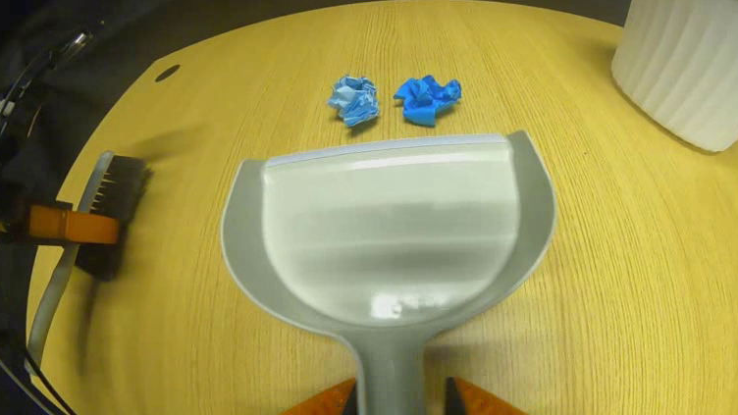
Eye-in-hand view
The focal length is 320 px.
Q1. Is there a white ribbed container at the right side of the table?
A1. Yes, there is.

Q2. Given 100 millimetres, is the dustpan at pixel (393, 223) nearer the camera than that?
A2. No

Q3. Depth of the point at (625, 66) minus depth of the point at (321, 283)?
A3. About 37 millimetres

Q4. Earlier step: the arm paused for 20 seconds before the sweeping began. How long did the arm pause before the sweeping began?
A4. The arm paused for 20 seconds.

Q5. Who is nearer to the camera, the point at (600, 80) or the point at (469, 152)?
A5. The point at (469, 152)

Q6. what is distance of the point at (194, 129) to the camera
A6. About 313 millimetres

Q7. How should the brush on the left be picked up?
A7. Grip its handle, not the bristles.

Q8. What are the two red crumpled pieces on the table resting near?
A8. They're blue, not red, and lie near the dustpan.

